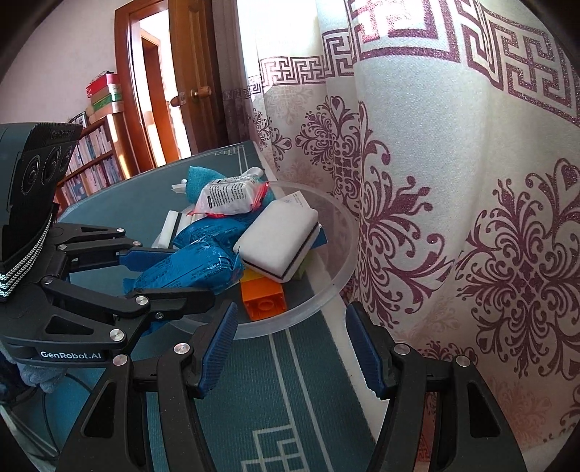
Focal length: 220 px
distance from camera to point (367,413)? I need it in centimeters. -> ~12 cm
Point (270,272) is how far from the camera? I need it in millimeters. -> ~161 mm
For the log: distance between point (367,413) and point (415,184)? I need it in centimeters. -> ~14 cm
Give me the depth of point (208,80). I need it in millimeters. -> ~825 mm
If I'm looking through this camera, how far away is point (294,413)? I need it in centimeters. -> ~12 cm
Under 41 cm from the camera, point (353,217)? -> yes
